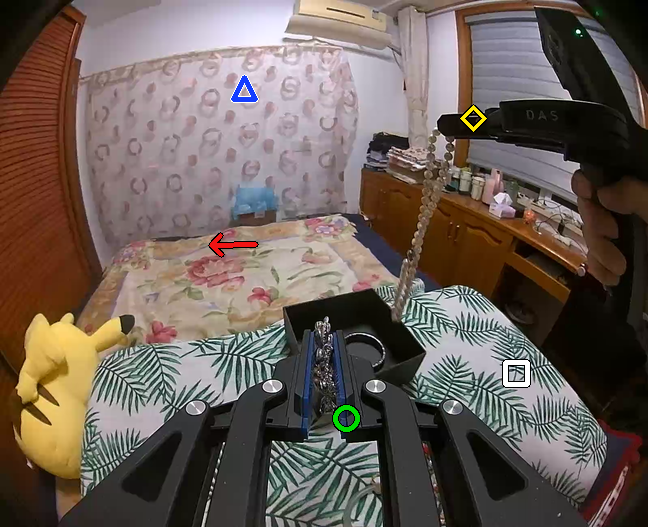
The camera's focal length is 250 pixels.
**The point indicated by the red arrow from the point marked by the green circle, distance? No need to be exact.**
130 centimetres.

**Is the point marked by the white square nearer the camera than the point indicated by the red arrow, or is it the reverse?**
The point marked by the white square.

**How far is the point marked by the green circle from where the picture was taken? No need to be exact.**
7 centimetres.

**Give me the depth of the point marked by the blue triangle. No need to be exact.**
144 centimetres.

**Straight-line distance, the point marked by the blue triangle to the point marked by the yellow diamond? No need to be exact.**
200 centimetres.

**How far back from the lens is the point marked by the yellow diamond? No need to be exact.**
12 centimetres.

